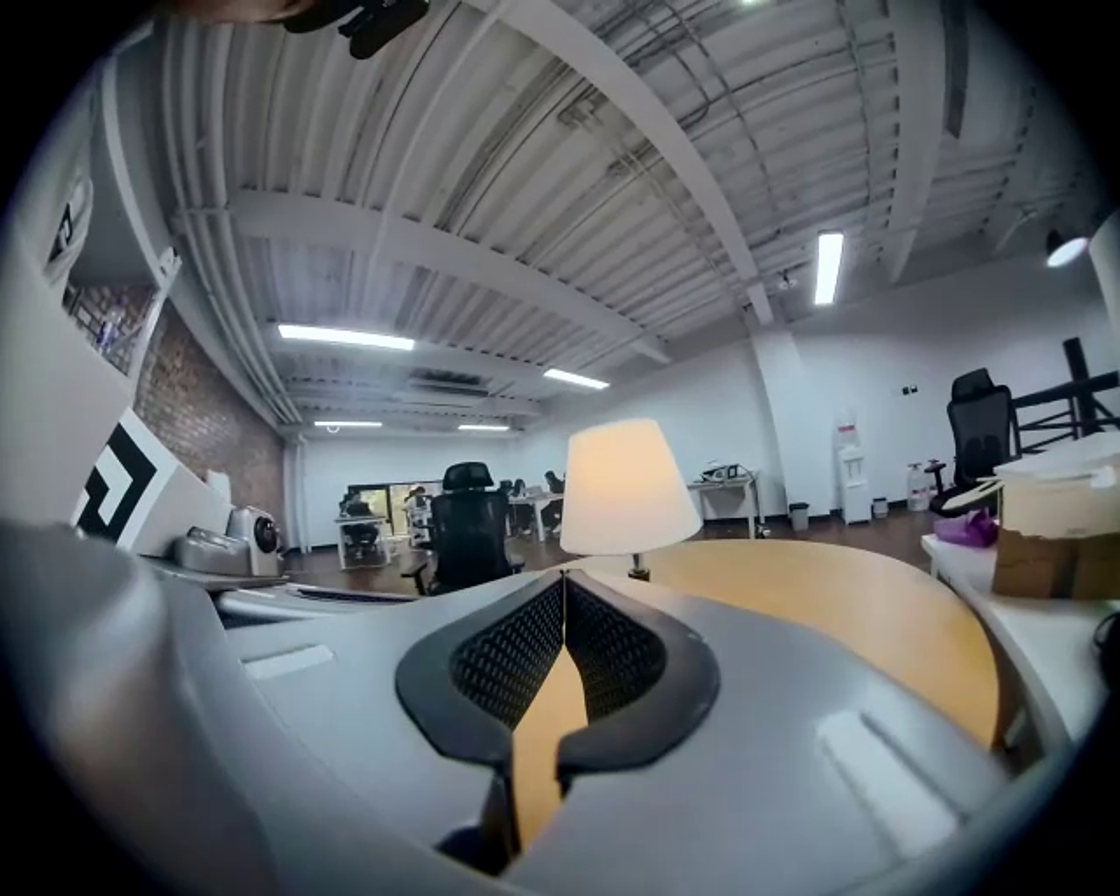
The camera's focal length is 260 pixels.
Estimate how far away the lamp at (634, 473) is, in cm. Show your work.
Actual size ≈ 17.9 cm
Edge pixels: (629, 556), (639, 418)
Size in pixels = √((639 - 629)² + (556 - 418)²) = 138 px
Distance = focal length × actual size / size in pixels = 260 × 17.9 / 138 = 33.7 cm
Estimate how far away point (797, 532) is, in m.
2.414
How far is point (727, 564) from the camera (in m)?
0.627
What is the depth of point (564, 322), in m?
3.262
